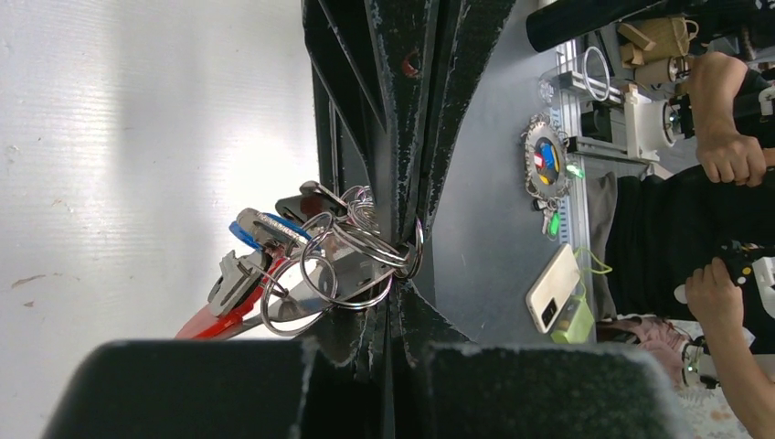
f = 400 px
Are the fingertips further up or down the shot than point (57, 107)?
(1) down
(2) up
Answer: 1
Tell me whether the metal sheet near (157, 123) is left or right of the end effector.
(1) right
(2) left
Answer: 2
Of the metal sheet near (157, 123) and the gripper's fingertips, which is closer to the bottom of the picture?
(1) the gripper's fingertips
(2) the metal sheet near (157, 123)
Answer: 1
